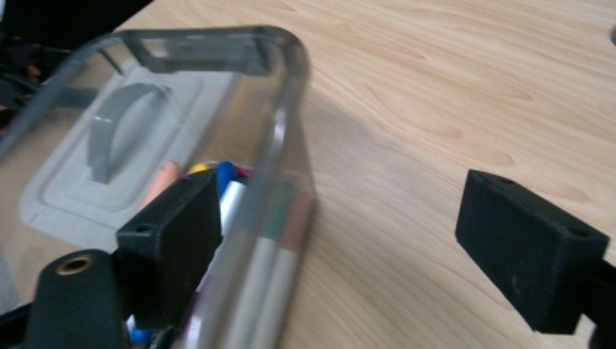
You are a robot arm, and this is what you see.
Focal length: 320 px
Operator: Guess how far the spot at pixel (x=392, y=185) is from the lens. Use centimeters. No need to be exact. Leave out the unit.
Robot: 25
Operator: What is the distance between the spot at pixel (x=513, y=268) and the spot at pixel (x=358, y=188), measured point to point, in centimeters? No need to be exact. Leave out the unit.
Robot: 18
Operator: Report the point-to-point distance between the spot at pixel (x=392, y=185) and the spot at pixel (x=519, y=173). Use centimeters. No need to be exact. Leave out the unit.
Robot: 9
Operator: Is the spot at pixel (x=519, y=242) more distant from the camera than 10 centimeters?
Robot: No
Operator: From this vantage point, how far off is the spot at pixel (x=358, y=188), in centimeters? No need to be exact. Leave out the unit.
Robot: 25
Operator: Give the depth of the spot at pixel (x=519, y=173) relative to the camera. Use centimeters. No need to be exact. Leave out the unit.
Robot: 23
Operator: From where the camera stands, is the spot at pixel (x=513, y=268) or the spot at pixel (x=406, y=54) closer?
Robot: spot at pixel (x=513, y=268)
